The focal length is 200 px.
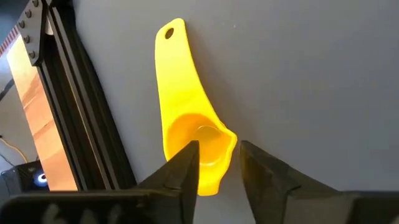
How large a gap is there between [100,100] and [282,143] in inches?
7.42

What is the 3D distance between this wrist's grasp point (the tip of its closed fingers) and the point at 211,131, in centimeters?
3.9

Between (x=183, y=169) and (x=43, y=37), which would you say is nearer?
(x=183, y=169)

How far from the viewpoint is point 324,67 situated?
0.400 ft

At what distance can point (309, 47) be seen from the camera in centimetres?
12.5

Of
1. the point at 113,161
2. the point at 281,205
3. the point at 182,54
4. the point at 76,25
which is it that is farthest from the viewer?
the point at 76,25

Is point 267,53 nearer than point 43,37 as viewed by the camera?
Yes

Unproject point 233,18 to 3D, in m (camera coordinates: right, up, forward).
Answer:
(0.023, 0.069, 0.146)

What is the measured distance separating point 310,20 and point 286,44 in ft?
0.06

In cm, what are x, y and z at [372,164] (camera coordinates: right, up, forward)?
(9.9, -2.9, 11.5)

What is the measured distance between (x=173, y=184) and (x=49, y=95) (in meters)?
0.27

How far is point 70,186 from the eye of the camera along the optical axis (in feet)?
0.88

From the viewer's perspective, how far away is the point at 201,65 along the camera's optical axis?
0.16m

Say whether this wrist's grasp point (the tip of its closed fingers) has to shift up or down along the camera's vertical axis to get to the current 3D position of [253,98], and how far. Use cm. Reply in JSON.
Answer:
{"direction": "up", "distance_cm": 3.0}

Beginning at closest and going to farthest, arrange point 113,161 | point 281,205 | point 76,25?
point 281,205 → point 113,161 → point 76,25

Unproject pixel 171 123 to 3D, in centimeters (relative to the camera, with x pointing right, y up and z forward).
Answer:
(-2.2, -0.7, 14.8)

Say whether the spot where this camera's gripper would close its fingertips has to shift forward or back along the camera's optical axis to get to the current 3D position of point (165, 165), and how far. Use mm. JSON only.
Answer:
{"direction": "back", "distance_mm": 35}

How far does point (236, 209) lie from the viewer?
16.0 centimetres

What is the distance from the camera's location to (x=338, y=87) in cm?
12.0

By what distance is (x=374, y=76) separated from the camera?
0.11 metres

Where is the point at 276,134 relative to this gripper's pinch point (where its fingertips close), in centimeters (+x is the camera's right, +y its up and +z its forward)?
(4.2, 0.5, 3.0)

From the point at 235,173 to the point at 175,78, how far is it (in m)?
0.09

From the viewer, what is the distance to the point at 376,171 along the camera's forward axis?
0.377 ft

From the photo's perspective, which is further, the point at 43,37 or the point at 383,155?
the point at 43,37

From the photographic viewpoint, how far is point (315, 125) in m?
0.13

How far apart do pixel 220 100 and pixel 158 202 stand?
4.90 inches
